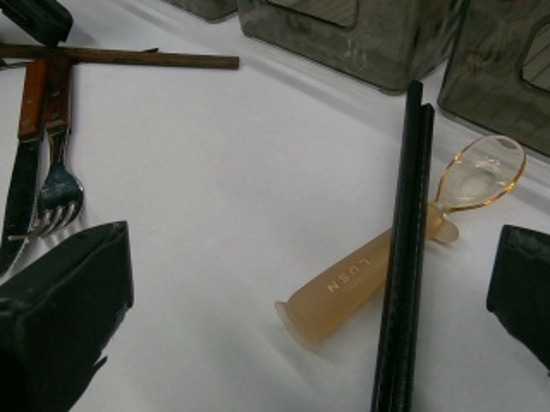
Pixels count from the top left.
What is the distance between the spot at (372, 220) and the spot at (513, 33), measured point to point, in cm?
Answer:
9.9 centimetres
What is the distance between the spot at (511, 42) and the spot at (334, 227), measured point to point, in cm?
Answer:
11.1 centimetres
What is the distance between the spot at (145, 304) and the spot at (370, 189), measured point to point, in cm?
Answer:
11.2 centimetres
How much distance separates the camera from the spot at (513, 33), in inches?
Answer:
6.2 inches
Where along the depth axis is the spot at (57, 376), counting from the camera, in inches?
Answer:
2.5 inches
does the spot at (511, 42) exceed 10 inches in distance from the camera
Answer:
nope
